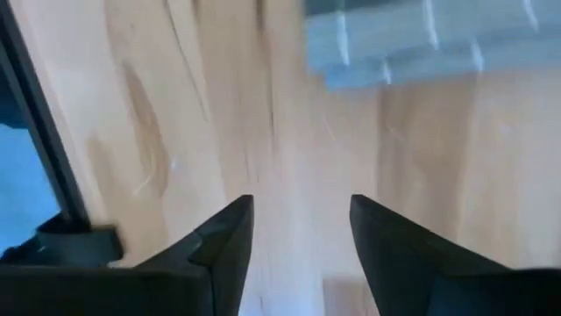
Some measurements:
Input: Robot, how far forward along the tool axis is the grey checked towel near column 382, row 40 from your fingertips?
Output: approx. 4.5 cm
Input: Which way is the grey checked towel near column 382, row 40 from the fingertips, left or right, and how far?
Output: 3.7 cm right
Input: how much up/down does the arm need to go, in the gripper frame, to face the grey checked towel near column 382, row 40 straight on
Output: 6.1 cm up
